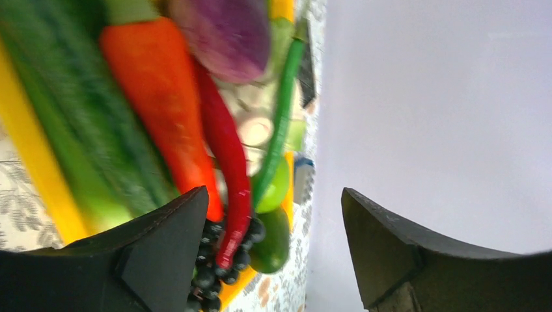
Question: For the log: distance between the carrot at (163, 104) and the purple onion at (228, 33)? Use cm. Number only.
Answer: 5.6

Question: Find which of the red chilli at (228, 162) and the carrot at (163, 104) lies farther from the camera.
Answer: red chilli

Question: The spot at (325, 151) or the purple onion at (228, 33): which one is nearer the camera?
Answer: purple onion at (228, 33)

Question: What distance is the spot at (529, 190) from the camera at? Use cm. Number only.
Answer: 40.0

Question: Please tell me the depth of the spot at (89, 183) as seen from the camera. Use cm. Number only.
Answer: 15.7

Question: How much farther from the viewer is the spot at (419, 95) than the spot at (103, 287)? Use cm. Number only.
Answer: 37.4

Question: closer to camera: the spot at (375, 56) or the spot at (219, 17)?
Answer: spot at (219, 17)

